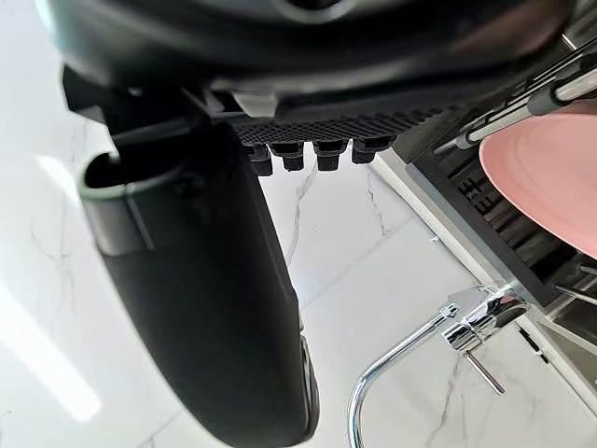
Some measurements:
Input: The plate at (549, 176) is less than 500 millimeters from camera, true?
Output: yes
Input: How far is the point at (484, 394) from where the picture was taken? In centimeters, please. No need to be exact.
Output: 45 centimeters
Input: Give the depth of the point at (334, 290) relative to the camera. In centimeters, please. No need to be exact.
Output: 48 centimeters
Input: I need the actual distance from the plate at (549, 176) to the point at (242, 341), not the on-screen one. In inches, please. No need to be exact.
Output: 10 inches
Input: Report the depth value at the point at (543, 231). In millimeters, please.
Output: 288 millimeters
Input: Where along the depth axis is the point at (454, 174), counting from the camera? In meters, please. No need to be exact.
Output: 0.30 meters
